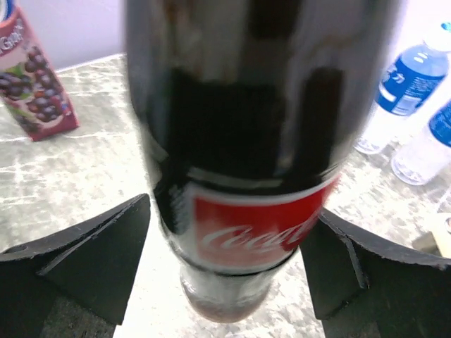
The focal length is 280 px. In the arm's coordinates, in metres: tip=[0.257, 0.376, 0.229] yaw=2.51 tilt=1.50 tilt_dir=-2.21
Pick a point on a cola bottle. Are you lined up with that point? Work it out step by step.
Cola bottle: pixel (252, 91)
Spot straight below the gripper: (213, 291)
Error right in the image ≈ 0.002 m
Error up in the image ≈ -0.030 m (as if seen from straight overhead; perspective puts the point's pixel above the landing spot)
Image right, in the arm's axes = (cos(yaw), sin(yaw)) = (cos(2.51), sin(2.51)) = (-0.807, 0.590)
Image up, in the arm's axes = (-sin(yaw), cos(yaw)) = (-0.590, -0.807)
Move = error right × image right + error up × image up = 0.002 × (-0.807, 0.590) + (-0.030) × (-0.590, -0.807) = (0.016, 0.025) m
Goal = tip + move = (0.257, 0.376) + (0.016, 0.025) = (0.273, 0.401) m
Length of the move = √(0.016² + 0.025²) = 0.030 m
Lined up (within 0.02 m)? 0.030 ≥ 0.02, so no
